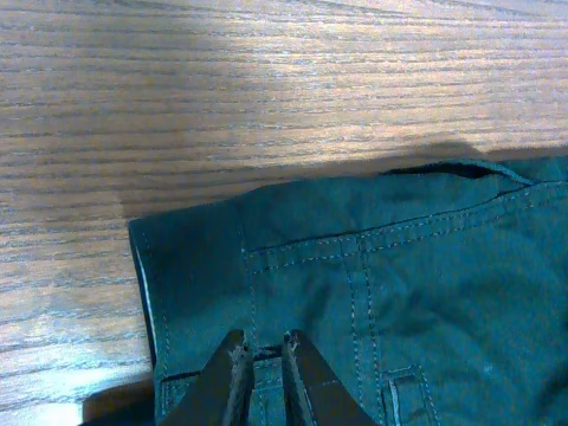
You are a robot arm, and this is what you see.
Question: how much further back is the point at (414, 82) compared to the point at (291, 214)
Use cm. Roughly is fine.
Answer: 5

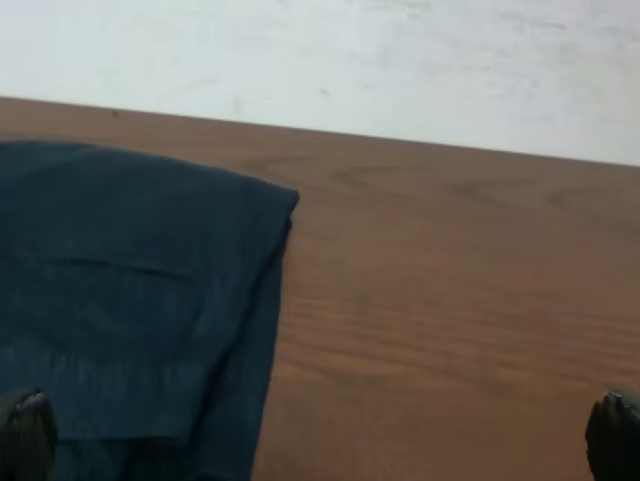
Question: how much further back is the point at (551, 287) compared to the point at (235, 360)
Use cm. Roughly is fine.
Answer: 11

